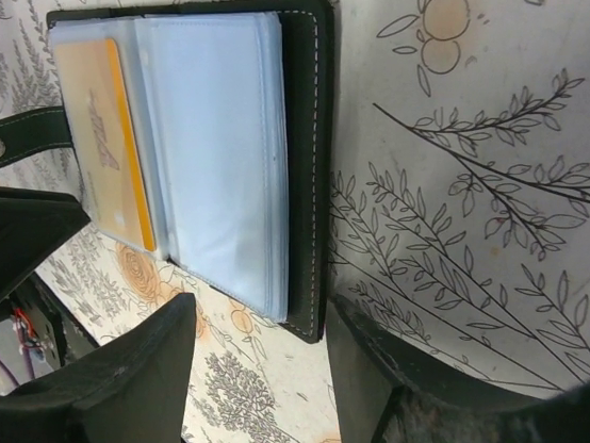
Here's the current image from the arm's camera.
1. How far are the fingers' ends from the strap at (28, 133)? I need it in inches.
About 6.1 in.
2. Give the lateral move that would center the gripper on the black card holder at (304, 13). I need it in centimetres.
Right by 1.1 cm.
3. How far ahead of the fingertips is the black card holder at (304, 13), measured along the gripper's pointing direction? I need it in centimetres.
About 3.4 cm.
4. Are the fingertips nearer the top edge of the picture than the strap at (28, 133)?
No.
